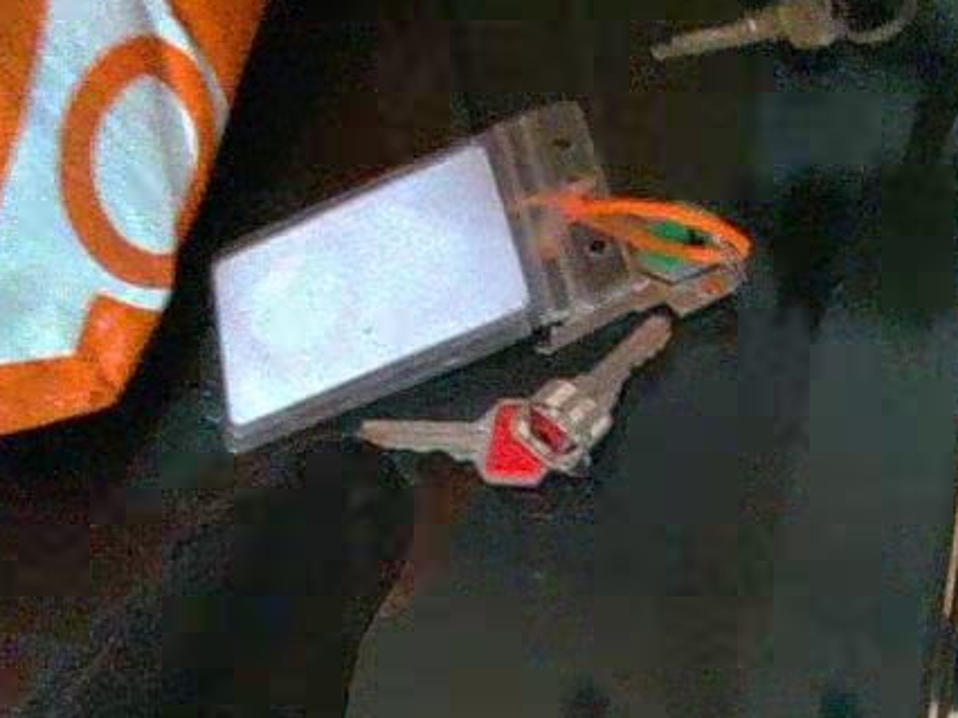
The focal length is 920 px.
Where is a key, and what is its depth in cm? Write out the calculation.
Pixel: (565, 422)
Opposite edges: (539, 456), (632, 331)
Size in the image = √((632 − 539)² + (456 − 331)²) = 156 px
True size ≈ 3.7 cm
Depth = focal length × true size / size in the image = 920 × 3.7 / 156 = 21.8 cm
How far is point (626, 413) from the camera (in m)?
0.21
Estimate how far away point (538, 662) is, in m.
0.20
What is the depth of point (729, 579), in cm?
19.9
